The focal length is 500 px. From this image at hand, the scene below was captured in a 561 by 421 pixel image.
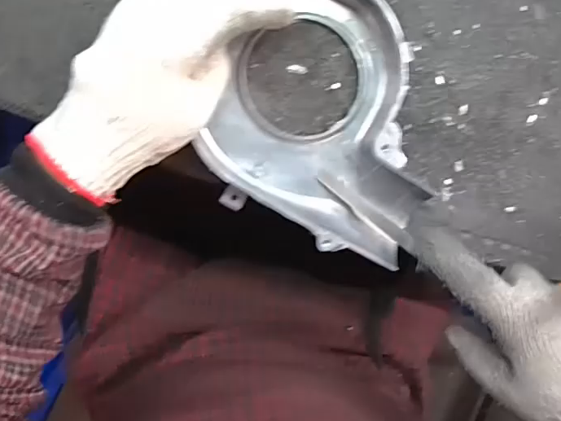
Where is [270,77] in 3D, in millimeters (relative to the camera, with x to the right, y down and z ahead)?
(-7, -89, 331)

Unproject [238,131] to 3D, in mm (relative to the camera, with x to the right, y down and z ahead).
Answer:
(-28, -52, 333)

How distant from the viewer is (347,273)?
517 mm

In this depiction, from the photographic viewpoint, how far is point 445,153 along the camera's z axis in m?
0.356

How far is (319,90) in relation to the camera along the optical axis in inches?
13.23

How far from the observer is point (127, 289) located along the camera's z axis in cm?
49.3

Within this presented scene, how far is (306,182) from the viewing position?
1.114 feet

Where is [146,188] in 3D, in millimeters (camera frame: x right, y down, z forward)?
(-142, -21, 522)

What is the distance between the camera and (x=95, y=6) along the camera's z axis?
1.009 ft

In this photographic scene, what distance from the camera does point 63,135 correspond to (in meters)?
0.268

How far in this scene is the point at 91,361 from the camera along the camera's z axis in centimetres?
47.8

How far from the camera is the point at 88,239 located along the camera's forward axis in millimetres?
275
